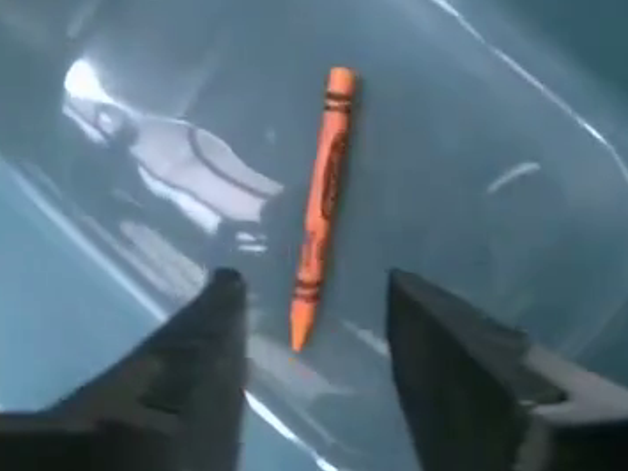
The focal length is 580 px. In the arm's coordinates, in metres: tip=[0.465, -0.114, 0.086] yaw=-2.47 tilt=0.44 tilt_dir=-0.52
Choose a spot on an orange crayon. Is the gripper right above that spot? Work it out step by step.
Orange crayon: pixel (340, 85)
Spot straight below the gripper: (344, 262)
Error right in the picture ≈ 0.000 m
Error up in the picture ≈ 0.058 m
Picture right, in the arm's axes = (cos(yaw), sin(yaw)) = (cos(-2.47), sin(-2.47)) = (-0.783, -0.622)
Picture up, in the arm's axes = (-sin(yaw), cos(yaw)) = (0.622, -0.783)
Move = error right · picture right + error up · picture up = 0.000 · (-0.783, -0.622) + 0.058 · (0.622, -0.783) = (0.036, -0.045) m
New position = tip + move = (0.465, -0.114) + (0.036, -0.045) = (0.501, -0.159) m
Distance to move = √(0.036² + (-0.045)²) = 0.058 m
Lined up (within 0.02 m)? 0.058 ≥ 0.02, so no
